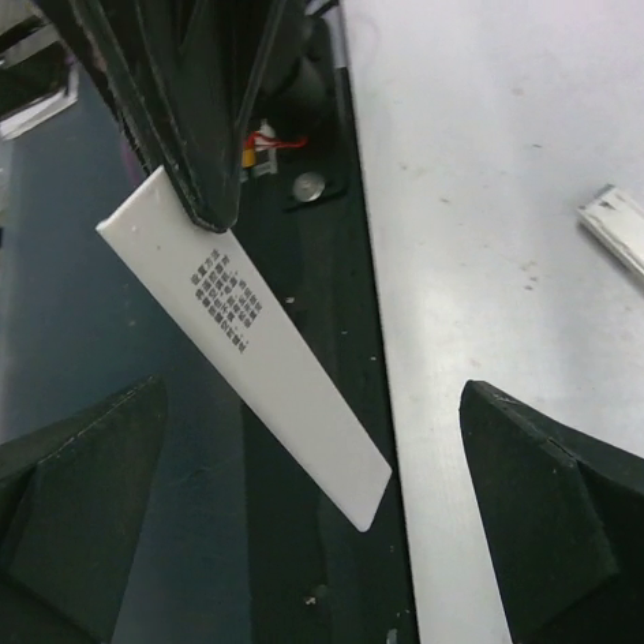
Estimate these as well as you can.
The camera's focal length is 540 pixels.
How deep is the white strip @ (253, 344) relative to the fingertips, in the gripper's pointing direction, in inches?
The white strip @ (253, 344) is 0.5in ahead.
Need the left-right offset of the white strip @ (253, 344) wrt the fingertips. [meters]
Estimate: 0.017m left.
